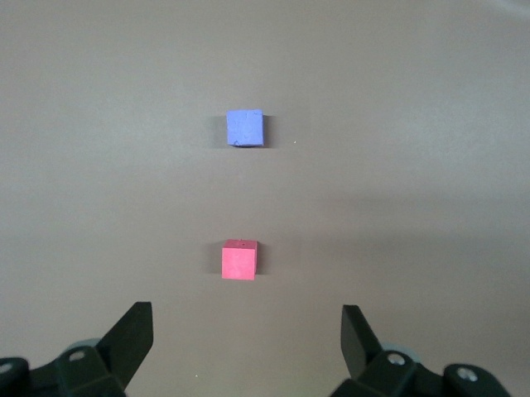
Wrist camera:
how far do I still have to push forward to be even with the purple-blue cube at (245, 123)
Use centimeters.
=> 40.5 cm
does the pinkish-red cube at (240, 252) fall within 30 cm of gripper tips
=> no
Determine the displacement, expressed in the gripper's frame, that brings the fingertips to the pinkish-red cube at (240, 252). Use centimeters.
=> left: 4.0 cm / down: 6.7 cm / forward: 41.6 cm
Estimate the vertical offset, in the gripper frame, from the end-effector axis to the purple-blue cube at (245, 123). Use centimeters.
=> up: 16.3 cm
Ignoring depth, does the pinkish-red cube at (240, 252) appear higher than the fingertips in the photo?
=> yes
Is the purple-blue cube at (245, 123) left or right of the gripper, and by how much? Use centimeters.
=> left: 2.8 cm
